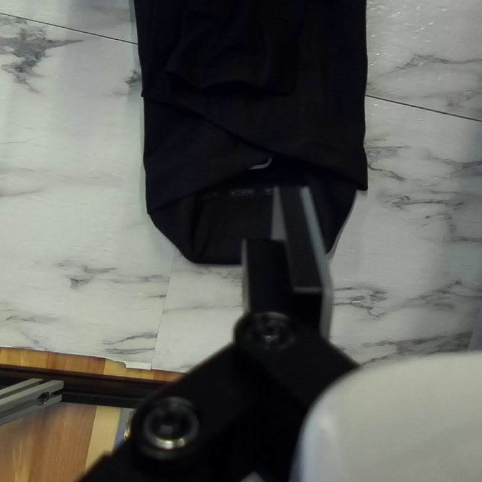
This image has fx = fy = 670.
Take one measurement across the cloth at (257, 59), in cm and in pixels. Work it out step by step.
Actual size ~ 18.7 cm
Edge pixels: (139, 59), (366, 59)
Size in the image = 366 - 139 = 227 px
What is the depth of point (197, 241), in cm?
55.9
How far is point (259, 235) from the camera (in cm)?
57.5
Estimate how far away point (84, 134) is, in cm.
53.9
